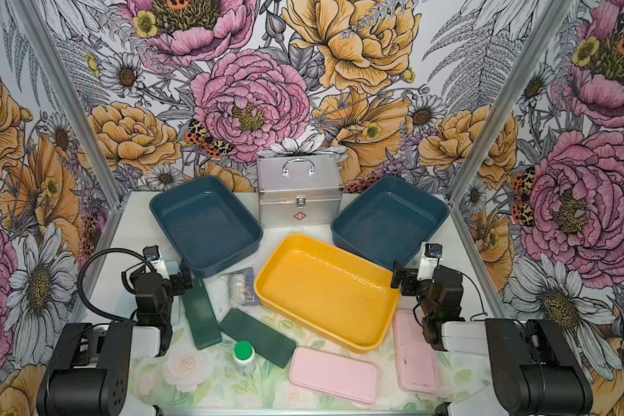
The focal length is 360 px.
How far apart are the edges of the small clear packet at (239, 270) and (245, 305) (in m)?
0.112
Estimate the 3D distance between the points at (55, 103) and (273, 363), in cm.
87.8
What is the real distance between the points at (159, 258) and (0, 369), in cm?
39.0
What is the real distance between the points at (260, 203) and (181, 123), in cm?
33.2
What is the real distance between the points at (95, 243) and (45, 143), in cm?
36.5
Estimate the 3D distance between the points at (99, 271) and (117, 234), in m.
0.143
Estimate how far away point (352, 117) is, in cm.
104.6
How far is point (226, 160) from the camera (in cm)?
116.4
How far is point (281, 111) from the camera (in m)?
1.031
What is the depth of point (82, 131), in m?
1.033
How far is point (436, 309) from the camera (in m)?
0.745
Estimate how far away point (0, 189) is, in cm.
74.2
